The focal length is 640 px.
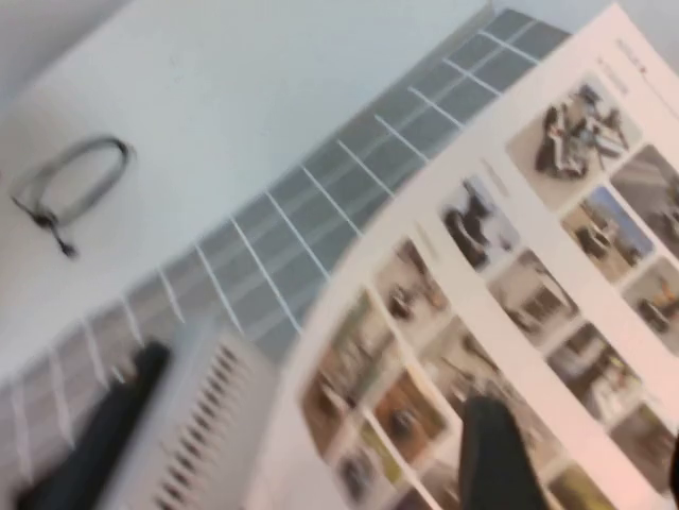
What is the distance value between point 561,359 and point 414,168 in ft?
0.693

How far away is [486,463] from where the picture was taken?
89mm

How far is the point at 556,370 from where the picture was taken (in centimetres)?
33.3

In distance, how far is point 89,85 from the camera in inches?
28.88

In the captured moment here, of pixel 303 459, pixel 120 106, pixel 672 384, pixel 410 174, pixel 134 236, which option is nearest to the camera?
pixel 672 384

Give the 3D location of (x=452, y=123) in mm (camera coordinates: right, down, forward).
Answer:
(90, -114, 505)

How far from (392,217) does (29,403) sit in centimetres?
33.5

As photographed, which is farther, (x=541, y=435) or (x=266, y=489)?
(x=266, y=489)

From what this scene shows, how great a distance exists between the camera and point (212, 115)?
2.194 ft

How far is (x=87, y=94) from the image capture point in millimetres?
734

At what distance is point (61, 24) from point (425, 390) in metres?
0.637

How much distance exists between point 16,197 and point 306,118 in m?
0.353

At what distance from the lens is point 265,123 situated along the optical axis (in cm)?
62.0

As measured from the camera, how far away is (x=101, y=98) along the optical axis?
729mm

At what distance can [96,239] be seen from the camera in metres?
0.625

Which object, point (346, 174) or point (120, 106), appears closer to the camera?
point (346, 174)

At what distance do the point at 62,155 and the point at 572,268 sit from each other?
578 millimetres

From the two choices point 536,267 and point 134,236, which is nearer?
point 536,267

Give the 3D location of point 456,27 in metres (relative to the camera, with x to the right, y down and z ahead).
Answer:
(0.105, -0.214, 0.572)

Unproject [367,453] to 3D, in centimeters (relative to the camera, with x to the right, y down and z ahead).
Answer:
(1.7, 10.1, 35.5)

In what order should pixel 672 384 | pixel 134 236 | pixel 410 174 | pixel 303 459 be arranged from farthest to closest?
pixel 134 236
pixel 410 174
pixel 303 459
pixel 672 384

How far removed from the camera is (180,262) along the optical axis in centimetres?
55.5

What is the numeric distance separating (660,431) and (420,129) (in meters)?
0.301
